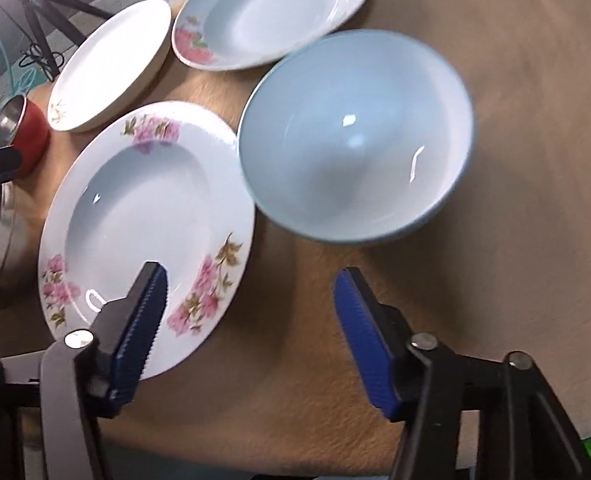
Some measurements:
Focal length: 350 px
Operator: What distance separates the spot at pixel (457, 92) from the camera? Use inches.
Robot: 5 inches.
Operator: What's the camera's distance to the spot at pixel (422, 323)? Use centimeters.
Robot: 17 centimeters.
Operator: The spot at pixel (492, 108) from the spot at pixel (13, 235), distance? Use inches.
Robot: 14 inches.
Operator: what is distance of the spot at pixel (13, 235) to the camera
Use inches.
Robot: 9 inches.
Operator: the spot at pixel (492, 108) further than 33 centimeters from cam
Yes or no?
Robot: No.
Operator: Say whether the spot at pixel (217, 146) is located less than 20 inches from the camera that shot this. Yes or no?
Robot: Yes.
